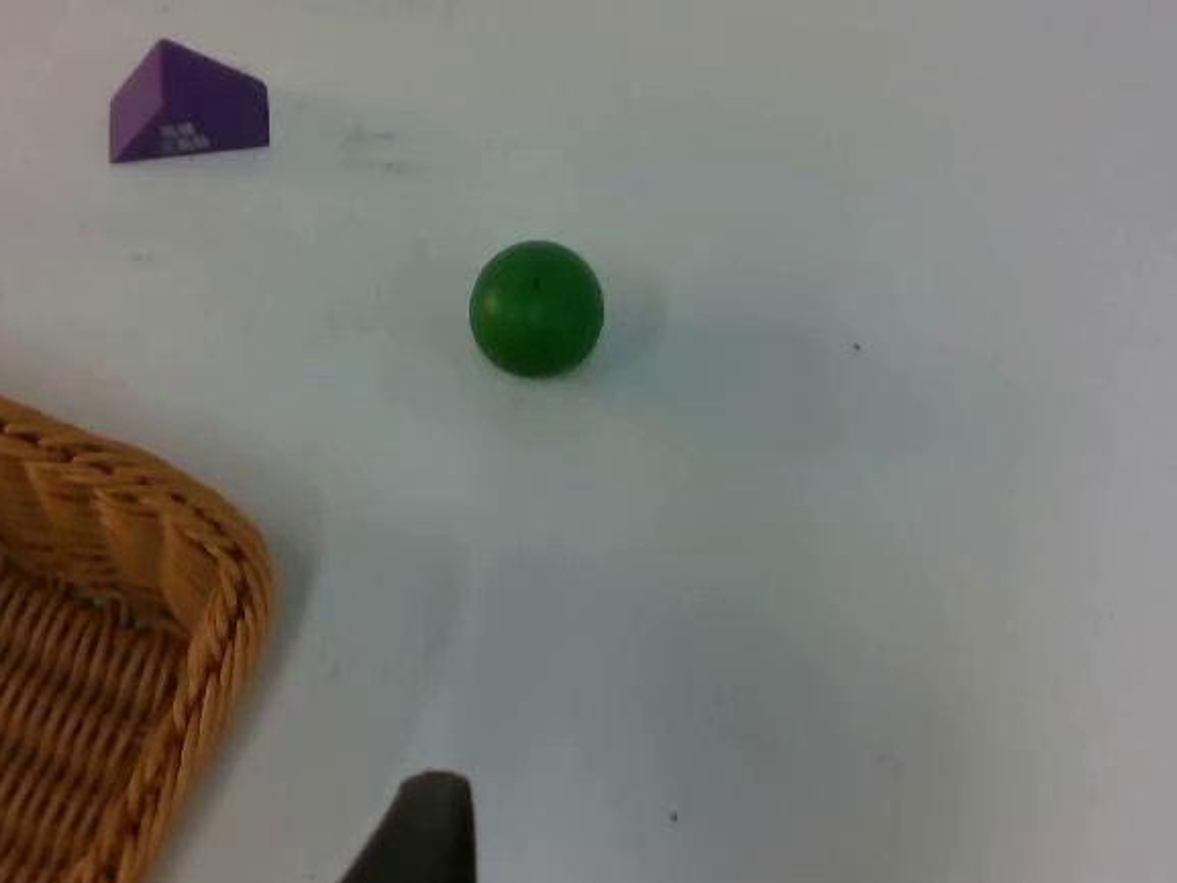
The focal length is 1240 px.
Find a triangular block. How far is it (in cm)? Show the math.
Pixel: (186, 100)
Edge pixels: (111, 100), (268, 100)
Apparent size = 268 - 111 = 157 px
True size ≈ 5.8 cm
Depth = focal length * true size / apparent size = 1240 * 5.8 / 157 = 45.8 cm
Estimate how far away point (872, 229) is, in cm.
43.7
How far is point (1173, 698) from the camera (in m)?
0.37
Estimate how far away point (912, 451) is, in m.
0.41
